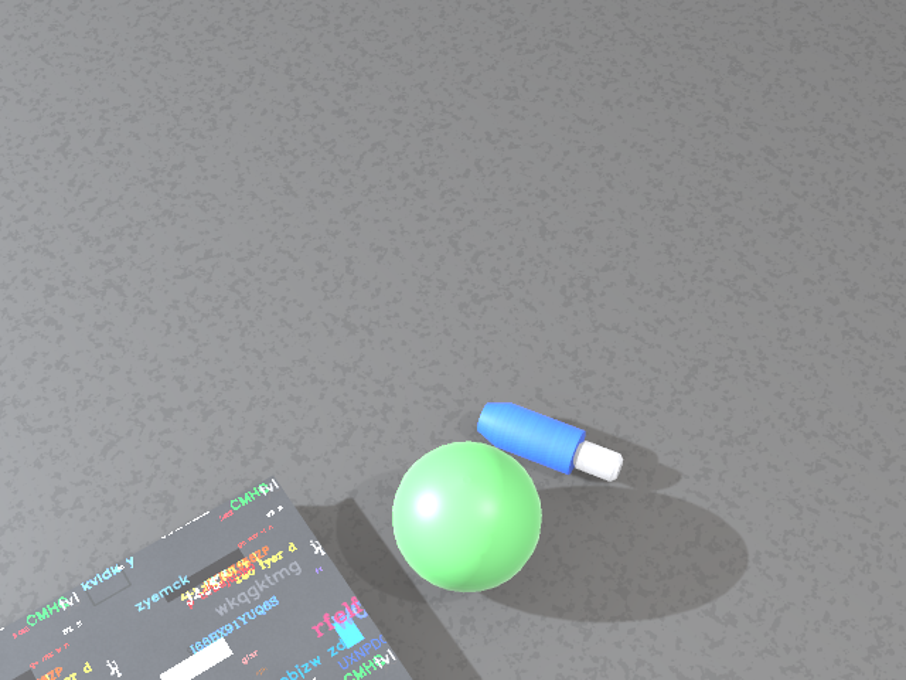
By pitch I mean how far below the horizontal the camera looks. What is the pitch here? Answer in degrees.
55
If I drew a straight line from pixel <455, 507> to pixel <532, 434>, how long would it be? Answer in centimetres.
5.4
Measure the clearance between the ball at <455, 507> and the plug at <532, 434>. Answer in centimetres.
1.4
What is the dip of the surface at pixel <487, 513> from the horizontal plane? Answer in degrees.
30
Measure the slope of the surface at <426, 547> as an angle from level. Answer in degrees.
62
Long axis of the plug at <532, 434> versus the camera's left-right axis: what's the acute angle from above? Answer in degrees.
25
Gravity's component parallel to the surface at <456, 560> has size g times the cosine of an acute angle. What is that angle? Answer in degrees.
27
